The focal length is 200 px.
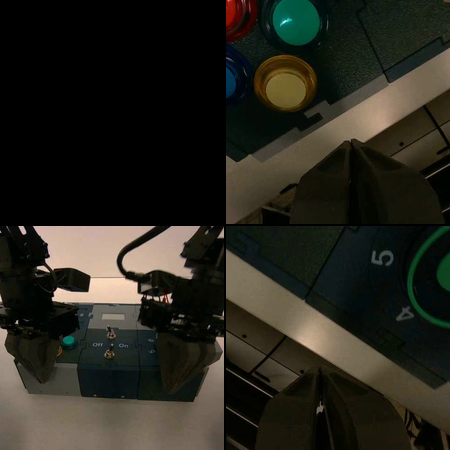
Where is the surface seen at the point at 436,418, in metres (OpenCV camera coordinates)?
(0.124, 0.104, 0.274)

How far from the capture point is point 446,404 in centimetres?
25.8

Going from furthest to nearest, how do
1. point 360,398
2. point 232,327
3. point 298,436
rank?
point 232,327 > point 360,398 > point 298,436

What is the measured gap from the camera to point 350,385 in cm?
10.1

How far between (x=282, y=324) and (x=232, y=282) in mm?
83

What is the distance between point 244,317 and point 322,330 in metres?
0.264

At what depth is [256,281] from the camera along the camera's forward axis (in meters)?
0.225

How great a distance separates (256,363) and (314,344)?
22.2 centimetres

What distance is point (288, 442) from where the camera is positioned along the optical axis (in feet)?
0.220

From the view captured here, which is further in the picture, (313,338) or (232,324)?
(232,324)

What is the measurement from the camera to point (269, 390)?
12.36 inches

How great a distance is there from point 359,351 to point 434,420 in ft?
0.453

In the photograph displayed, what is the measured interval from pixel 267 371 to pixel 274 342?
69 mm

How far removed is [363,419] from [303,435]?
0.88 inches

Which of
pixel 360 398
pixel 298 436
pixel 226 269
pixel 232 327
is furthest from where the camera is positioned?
pixel 232 327

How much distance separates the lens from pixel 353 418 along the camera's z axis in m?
0.073

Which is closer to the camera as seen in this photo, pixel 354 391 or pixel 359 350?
pixel 354 391

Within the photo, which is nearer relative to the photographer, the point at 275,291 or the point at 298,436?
the point at 298,436

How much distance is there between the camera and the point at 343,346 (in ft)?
0.810

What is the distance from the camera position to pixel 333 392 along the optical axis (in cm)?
9.9

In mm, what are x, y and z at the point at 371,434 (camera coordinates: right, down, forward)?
(11, 34, 72)

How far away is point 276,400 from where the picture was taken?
0.081 m

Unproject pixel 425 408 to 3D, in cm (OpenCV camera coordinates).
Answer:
(10.9, 8.9, 26.9)
